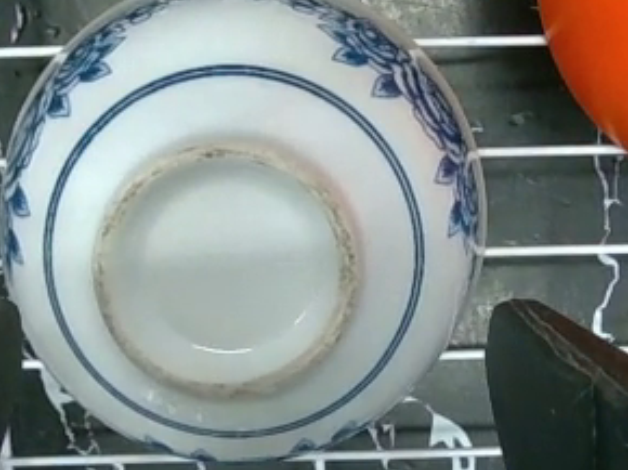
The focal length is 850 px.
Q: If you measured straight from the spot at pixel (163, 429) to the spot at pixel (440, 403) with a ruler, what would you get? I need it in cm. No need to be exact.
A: 12 cm.
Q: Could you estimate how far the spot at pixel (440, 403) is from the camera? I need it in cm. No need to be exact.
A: 27 cm.
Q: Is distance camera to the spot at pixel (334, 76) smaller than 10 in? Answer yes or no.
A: Yes.
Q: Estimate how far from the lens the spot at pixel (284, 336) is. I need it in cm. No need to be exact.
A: 16 cm.
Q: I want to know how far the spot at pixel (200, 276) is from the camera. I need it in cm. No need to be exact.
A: 15 cm.
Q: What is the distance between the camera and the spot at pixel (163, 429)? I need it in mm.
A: 176 mm.
